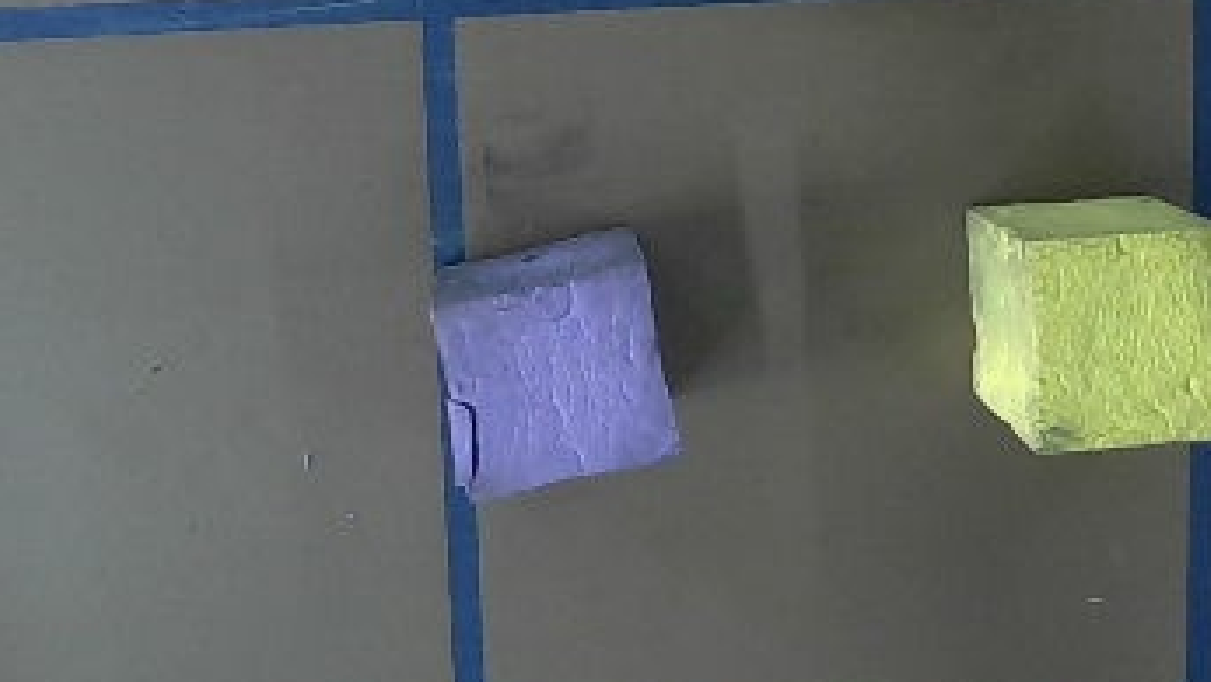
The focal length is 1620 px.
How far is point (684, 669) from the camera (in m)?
0.522
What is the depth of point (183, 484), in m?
0.508
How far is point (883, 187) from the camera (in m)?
0.501
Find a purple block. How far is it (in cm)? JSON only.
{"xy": [554, 375], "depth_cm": 44.6}
